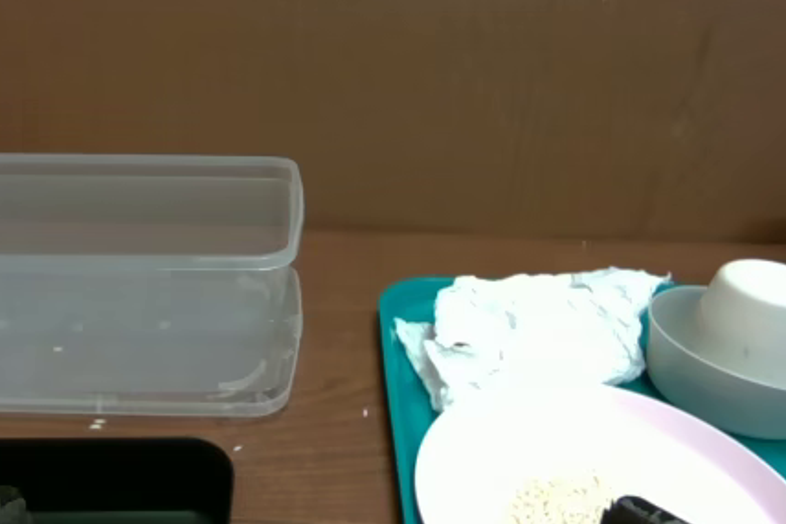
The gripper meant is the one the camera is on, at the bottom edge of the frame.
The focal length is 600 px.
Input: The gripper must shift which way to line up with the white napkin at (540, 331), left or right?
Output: For the white napkin at (540, 331), it's right.
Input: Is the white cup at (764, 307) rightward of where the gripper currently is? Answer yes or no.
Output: Yes
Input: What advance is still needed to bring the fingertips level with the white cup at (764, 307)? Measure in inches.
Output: Looks like 8.8 inches.
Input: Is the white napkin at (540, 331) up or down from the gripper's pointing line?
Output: Shift down.
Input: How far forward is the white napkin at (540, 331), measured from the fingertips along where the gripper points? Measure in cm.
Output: About 27.0 centimetres along the axis.
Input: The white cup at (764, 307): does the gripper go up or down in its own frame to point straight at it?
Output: You'd move down.
